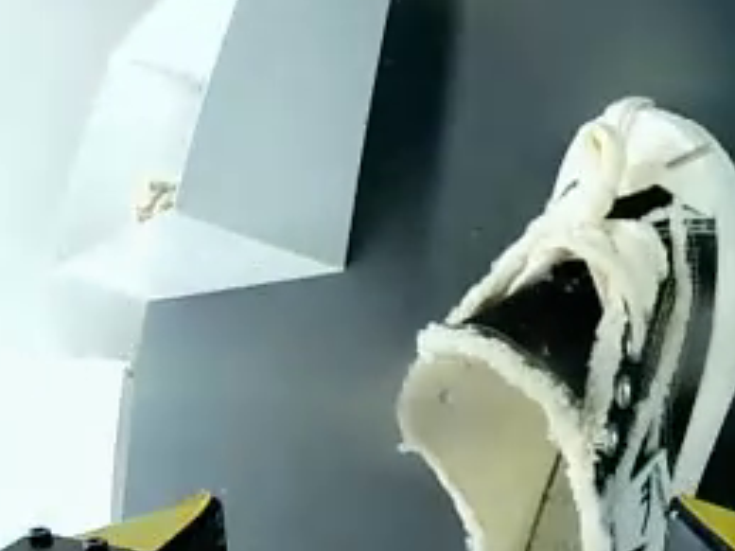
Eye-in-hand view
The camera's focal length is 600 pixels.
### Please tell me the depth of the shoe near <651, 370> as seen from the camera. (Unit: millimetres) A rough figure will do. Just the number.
190

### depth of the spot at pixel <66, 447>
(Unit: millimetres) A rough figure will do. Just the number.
1366

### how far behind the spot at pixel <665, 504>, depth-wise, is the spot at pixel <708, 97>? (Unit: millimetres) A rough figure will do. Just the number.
68

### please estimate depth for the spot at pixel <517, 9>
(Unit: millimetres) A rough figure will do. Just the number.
381

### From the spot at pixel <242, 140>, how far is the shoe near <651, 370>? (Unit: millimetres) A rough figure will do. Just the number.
296

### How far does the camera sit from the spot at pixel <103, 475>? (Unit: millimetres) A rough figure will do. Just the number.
1129

